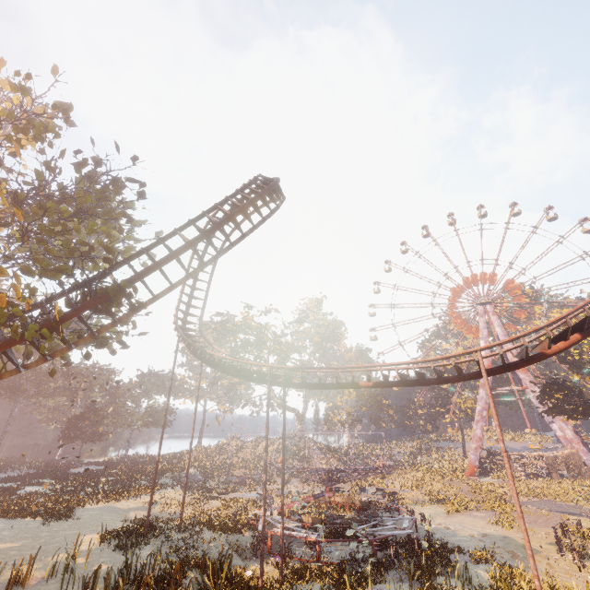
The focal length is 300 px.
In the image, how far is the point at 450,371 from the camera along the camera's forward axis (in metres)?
59.6

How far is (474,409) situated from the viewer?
5694cm

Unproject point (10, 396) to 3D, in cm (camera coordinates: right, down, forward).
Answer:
(-4887, 1750, 5069)

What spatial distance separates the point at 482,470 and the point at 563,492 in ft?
39.4

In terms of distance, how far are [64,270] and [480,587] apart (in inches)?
873

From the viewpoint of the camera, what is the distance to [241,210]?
15.2 metres

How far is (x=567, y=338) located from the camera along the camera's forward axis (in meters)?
12.4

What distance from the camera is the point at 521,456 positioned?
43.3 m

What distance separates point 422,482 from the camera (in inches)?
1432

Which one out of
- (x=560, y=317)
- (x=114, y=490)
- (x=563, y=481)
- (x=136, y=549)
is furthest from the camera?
(x=563, y=481)

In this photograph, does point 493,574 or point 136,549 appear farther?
point 136,549

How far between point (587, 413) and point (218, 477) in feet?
146

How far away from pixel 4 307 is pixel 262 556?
13963 mm

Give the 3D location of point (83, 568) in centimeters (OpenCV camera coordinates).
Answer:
(-951, 1229, 1327)

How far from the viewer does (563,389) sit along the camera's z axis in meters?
32.2

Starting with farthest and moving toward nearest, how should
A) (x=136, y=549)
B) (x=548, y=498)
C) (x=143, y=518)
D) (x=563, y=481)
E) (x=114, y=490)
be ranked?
(x=563, y=481) → (x=548, y=498) → (x=114, y=490) → (x=143, y=518) → (x=136, y=549)

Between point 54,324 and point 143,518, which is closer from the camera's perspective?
point 54,324

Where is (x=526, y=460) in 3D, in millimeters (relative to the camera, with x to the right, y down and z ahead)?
(33255, 23735, 42312)

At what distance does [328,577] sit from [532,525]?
18.0m

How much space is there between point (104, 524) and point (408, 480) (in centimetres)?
3682

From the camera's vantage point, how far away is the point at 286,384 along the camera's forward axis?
16.5 meters

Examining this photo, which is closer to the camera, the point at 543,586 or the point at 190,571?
the point at 190,571

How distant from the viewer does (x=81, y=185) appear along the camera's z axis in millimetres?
16391
